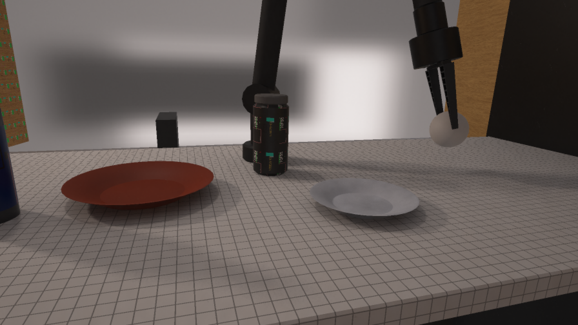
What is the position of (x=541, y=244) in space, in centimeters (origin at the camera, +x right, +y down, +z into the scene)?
(29.1, 9.5, 40.1)

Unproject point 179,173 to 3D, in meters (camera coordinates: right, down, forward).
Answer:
(-0.186, 0.018, 0.590)

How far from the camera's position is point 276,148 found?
0.61 m

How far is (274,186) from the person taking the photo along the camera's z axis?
576 mm

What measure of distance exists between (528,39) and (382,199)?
2.549 feet

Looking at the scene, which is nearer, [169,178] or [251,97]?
[169,178]

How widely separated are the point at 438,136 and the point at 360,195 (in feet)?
0.69

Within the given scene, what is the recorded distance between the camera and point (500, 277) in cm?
33.4

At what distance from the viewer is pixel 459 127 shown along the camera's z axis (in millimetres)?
607

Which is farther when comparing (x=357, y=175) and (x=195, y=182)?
(x=357, y=175)

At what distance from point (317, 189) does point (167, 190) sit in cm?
22.8

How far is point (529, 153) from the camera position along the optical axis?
0.87m

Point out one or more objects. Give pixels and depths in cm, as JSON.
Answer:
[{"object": "plate", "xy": [137, 184], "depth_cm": 55.2}, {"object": "ball", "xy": [446, 131], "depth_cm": 61.3}, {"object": "jar", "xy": [270, 134], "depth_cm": 60.2}]

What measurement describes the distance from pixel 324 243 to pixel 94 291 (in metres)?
0.23

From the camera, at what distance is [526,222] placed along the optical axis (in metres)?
0.46

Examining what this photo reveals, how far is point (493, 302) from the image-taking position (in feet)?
1.08

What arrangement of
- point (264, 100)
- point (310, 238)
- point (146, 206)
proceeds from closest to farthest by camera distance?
point (310, 238), point (146, 206), point (264, 100)

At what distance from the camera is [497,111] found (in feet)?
3.45
